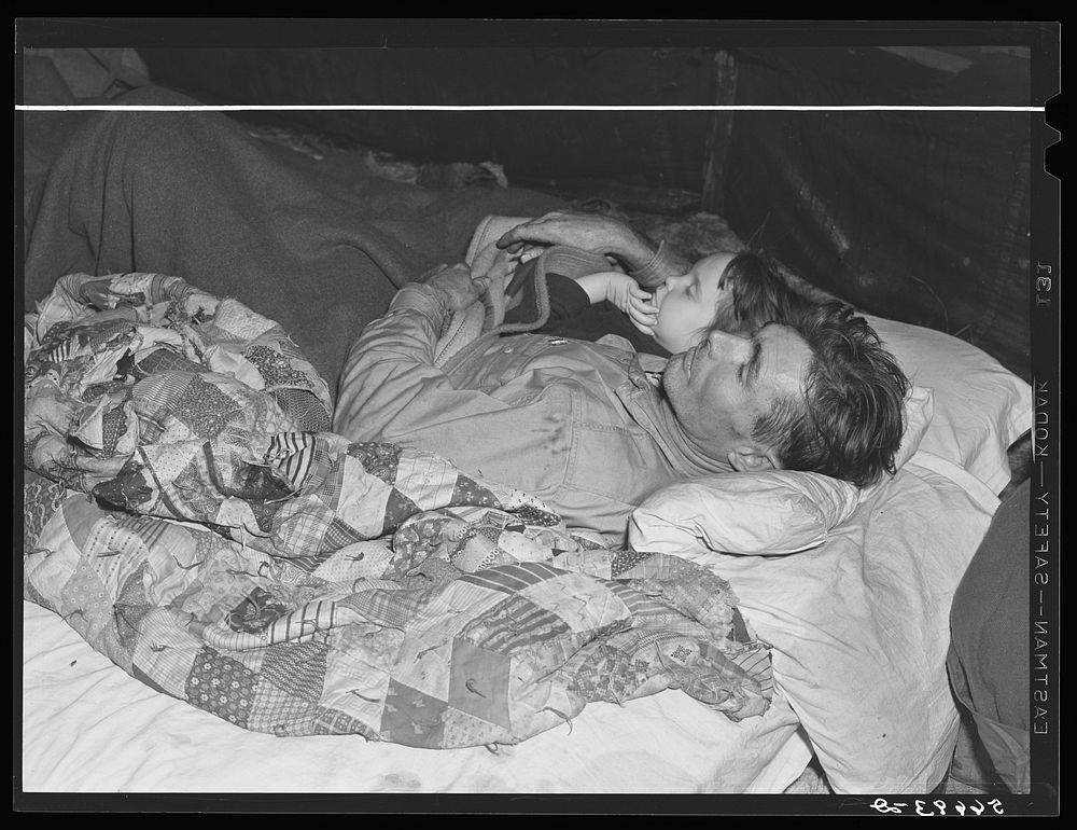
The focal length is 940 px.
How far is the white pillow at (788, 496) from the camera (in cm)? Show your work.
Opposite edges: (627, 544), (932, 417)
Physical size ≈ 36.9 cm
Apparent size = √((932 − 627)² + (544 − 417)²) = 330 px
Distance from the camera = focal length × physical size ÷ apparent size = 940 × 36.9 ÷ 330 = 105.1 cm
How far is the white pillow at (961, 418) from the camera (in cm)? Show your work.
Opposite edges: (868, 320), (1032, 418)
Physical size ≈ 26.4 cm
Apparent size = √((1032 − 868)² + (418 − 320)²) = 191 px
Distance from the camera = focal length × physical size ÷ apparent size = 940 × 26.4 ÷ 191 = 129.9 cm
